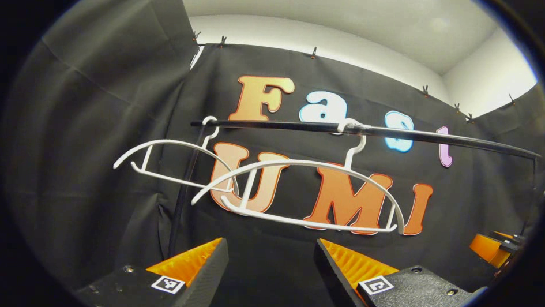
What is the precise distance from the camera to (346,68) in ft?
2.823

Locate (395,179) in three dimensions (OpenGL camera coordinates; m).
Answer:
(0.519, -0.125, -0.649)

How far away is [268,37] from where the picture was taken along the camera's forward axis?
179.9 centimetres

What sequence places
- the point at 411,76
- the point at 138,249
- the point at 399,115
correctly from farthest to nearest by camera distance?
the point at 411,76
the point at 399,115
the point at 138,249

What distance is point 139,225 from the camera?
600mm

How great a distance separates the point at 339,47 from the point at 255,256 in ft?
7.508

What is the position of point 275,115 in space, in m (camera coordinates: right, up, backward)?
(0.015, 0.190, -0.786)

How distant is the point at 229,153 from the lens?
73.4 cm

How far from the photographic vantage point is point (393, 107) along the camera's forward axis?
775 millimetres

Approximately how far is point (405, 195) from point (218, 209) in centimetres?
79.7

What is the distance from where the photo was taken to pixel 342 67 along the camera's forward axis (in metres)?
0.864

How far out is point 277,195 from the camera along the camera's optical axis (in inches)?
26.83

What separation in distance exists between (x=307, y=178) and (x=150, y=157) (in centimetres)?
69.8

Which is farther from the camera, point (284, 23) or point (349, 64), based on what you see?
point (284, 23)

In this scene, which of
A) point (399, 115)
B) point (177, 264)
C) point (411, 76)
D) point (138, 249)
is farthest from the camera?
point (411, 76)

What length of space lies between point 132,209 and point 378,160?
3.499 feet

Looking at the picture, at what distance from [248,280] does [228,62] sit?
1249 millimetres

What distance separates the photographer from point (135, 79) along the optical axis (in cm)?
50.7

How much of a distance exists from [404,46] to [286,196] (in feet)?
8.203

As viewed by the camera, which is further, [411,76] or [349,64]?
[411,76]

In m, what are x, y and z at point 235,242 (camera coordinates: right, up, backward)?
(-0.154, -0.413, -0.664)

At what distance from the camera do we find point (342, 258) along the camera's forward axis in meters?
0.107

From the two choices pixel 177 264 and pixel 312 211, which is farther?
pixel 312 211
